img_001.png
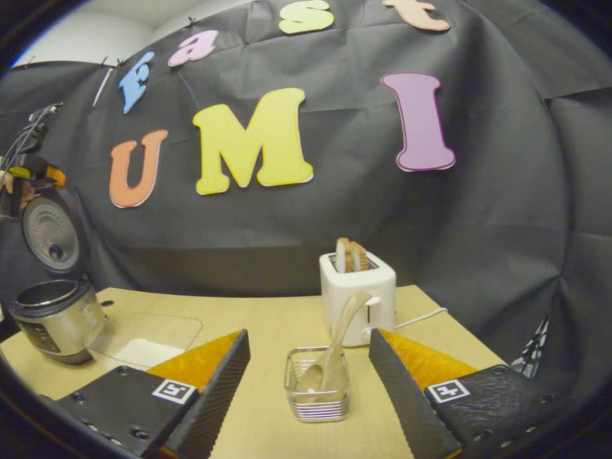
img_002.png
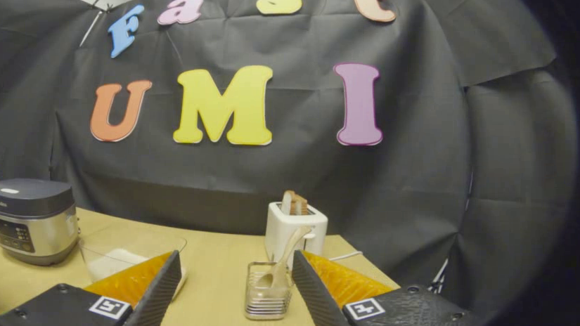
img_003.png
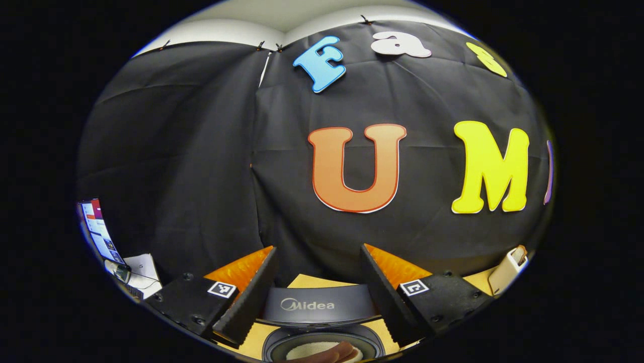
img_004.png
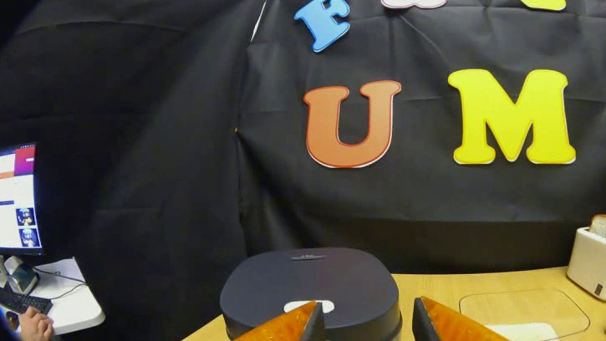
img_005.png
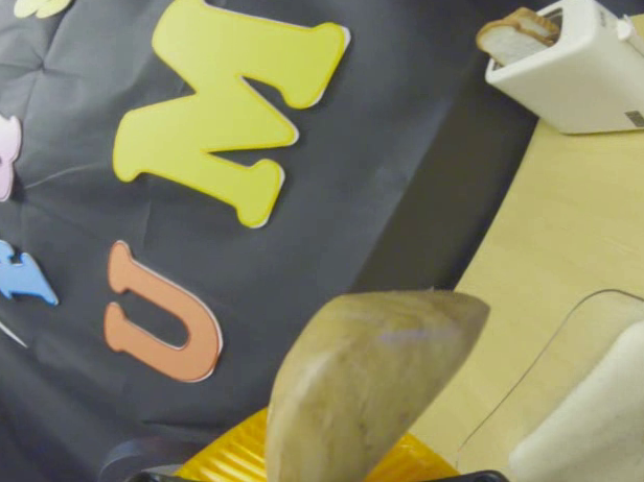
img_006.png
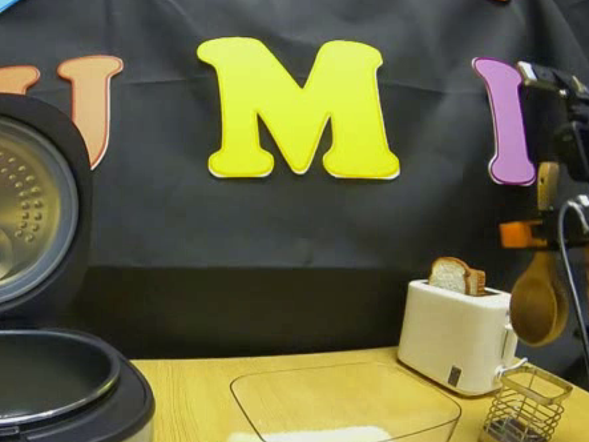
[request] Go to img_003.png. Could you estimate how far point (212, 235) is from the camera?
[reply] Estimated at 0.494 m.
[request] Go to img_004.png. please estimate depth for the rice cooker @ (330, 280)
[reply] It's roughly 0.295 m from the lens.
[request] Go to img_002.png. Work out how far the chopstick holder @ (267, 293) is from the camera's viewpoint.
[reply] It's about 0.309 m away.
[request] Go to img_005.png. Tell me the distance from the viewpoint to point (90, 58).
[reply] I'd say 0.414 m.
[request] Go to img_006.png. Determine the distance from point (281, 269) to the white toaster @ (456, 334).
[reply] Roughly 0.307 m.
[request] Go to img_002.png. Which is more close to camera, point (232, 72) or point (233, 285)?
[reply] Point (233, 285) is closer.
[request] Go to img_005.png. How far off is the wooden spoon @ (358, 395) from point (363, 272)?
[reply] roughly 0.500 m
